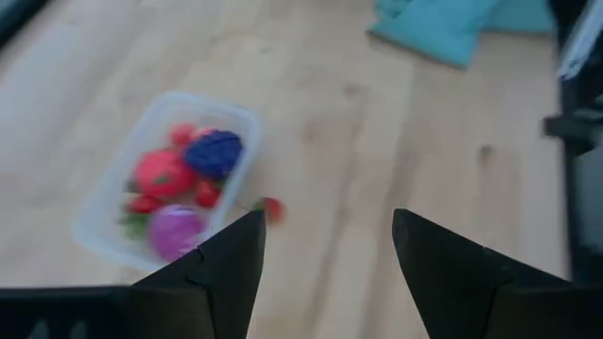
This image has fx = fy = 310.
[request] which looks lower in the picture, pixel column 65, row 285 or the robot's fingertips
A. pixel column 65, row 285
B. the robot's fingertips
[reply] A
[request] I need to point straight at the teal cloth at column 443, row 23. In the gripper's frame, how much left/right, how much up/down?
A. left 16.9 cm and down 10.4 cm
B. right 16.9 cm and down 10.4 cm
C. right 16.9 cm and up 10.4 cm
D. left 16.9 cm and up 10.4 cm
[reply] C
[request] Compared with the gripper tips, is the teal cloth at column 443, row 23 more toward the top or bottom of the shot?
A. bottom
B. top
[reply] B
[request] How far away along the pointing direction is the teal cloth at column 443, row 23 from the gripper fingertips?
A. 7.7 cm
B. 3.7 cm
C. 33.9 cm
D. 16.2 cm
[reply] C
